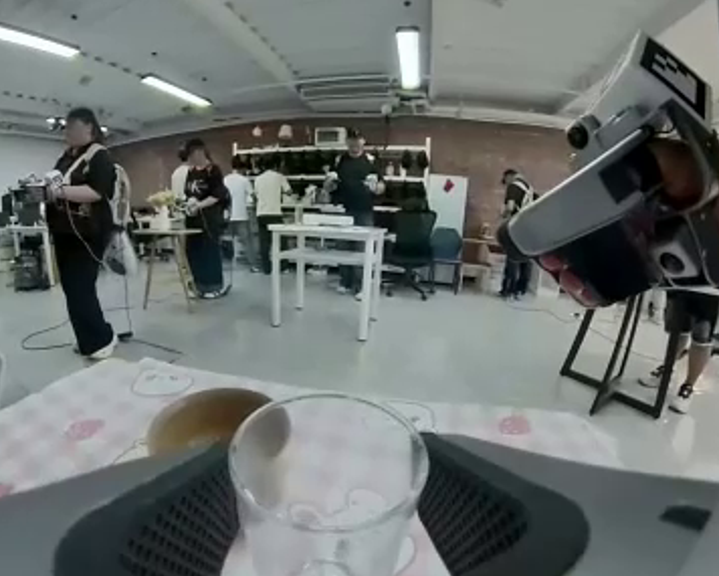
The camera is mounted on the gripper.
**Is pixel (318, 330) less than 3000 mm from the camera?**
Yes.

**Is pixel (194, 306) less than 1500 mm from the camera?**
No.

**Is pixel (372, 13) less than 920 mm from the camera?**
No.

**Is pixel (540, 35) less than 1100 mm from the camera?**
No.

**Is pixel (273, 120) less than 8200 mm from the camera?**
Yes.

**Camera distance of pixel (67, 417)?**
Its depth is about 22.8 cm.

